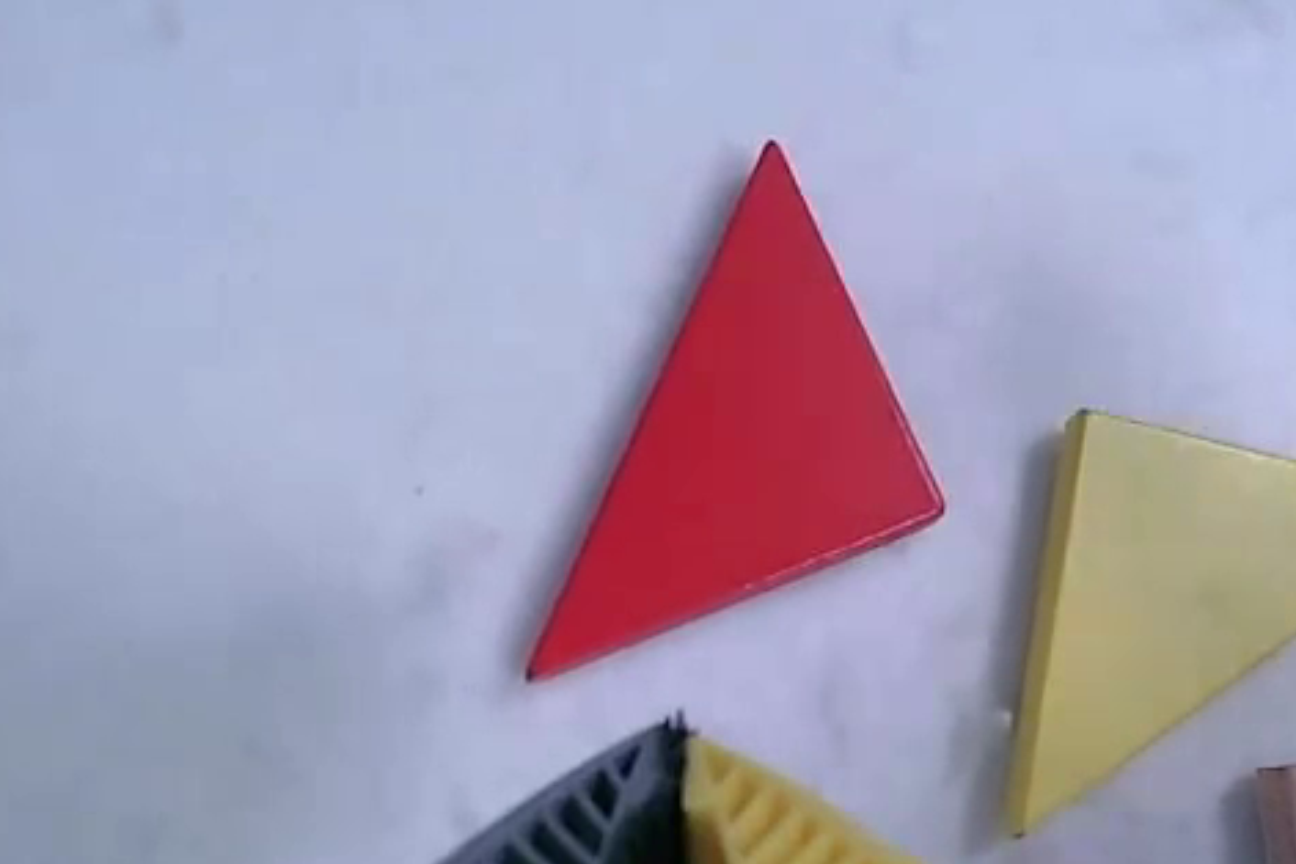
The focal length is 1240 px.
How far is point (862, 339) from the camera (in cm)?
19.0
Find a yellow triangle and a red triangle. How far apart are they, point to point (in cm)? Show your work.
Yellow triangle: at (1168, 587), depth ≈ 18.7 cm
Red triangle: at (744, 436), depth ≈ 18.4 cm
Gap in the image plane ≈ 6.8 cm
Depth gap = 18.7 − 18.4 = 0.3 cm
Total distance = √(gap in the image plane² + depth gap²) = √(6.8² + 0.3²) = 6.8 cm
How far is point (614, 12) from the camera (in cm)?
20.6
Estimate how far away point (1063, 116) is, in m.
0.21
